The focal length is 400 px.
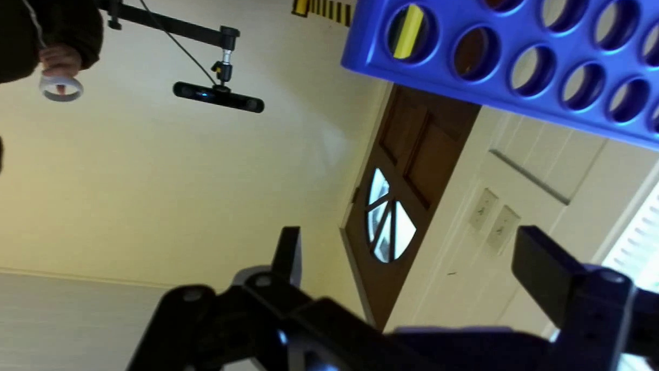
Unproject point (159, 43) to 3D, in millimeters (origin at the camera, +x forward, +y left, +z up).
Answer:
(1695, 718, 600)

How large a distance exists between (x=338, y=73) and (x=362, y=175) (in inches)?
21.41

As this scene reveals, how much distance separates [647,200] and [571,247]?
0.16m

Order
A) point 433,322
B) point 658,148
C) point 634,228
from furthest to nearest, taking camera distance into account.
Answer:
point 433,322 → point 634,228 → point 658,148

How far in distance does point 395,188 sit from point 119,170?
1.30m

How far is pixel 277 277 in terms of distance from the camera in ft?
0.38

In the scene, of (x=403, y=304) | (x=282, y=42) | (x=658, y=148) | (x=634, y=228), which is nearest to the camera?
(x=658, y=148)

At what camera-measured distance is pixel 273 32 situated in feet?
5.74

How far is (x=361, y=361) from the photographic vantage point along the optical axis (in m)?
0.08

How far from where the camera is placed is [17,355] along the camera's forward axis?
1.68 meters

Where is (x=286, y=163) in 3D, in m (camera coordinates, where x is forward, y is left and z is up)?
(2.027, 0.217, 0.114)

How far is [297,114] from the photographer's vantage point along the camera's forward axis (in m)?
1.93

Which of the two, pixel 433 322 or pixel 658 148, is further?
pixel 433 322

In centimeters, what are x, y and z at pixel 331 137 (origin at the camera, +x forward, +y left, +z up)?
(201.3, -1.2, 24.2)

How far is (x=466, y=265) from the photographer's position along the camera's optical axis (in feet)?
3.52

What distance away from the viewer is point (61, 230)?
197.8 centimetres

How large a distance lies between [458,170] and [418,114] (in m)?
0.46

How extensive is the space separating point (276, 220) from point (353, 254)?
0.47m

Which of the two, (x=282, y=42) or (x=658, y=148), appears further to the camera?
(x=282, y=42)

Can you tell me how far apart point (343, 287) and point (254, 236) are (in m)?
0.56

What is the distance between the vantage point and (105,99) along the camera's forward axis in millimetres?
1753

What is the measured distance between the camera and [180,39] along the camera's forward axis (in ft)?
5.54
